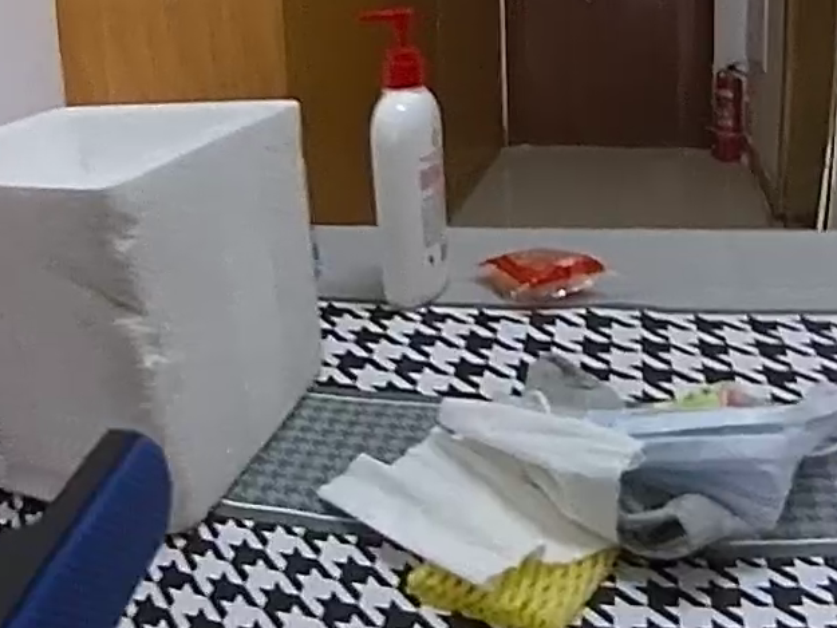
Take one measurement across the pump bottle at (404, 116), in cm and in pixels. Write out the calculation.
Actual span ≈ 20.0 cm
Opposite edges: (400, 7), (413, 305)
Span in pixels = sqrt((413 - 400)^2 + (305 - 7)^2) = 298 px
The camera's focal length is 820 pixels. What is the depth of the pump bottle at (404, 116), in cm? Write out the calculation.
Depth = focal length * actual span / span in pixels = 820 * 20.0 / 298 = 55.0 cm
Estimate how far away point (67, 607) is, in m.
0.075
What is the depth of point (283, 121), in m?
0.408
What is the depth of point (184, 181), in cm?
31.7
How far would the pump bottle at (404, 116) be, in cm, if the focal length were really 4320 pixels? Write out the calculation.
Depth = focal length * actual span / span in pixels = 4320 * 20.0 / 298 = 289.9 cm
